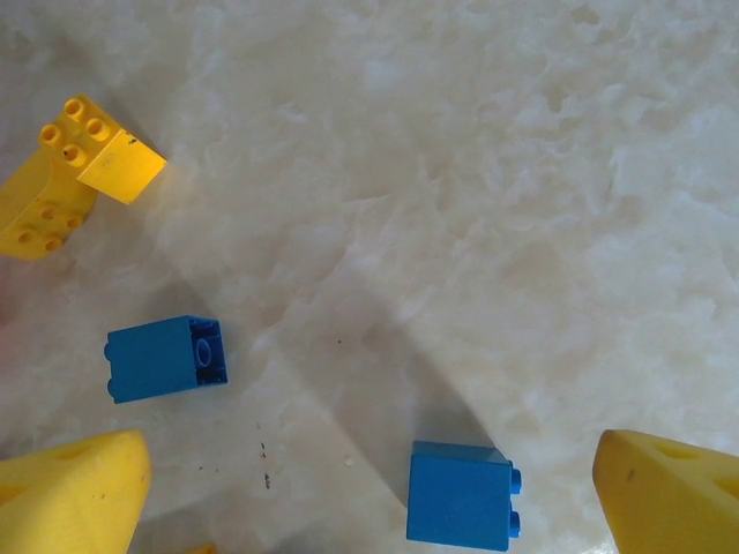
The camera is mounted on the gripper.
Sweeping right in the camera image, does the gripper travel toward or away from the yellow brick at (75,173)?
Answer:
away from
Suppose a robot must pull the yellow brick at (75,173), not push it, so it lines up with the image centre. Which side of the yellow brick at (75,173) should the gripper hold, right or left?
Answer:
right
